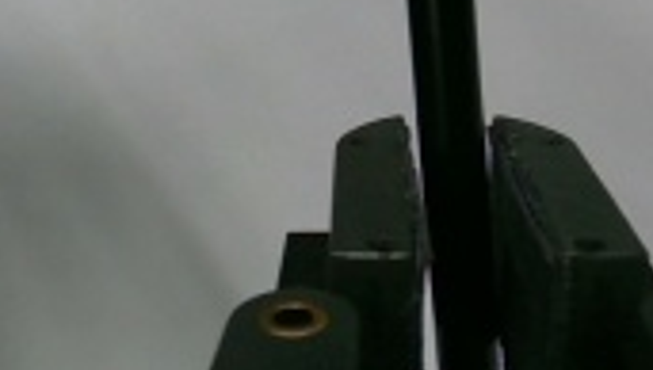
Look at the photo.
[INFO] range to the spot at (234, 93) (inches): 10
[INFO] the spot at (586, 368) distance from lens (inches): 3
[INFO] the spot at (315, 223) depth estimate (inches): 8
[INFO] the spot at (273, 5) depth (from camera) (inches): 10
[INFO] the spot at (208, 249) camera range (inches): 8
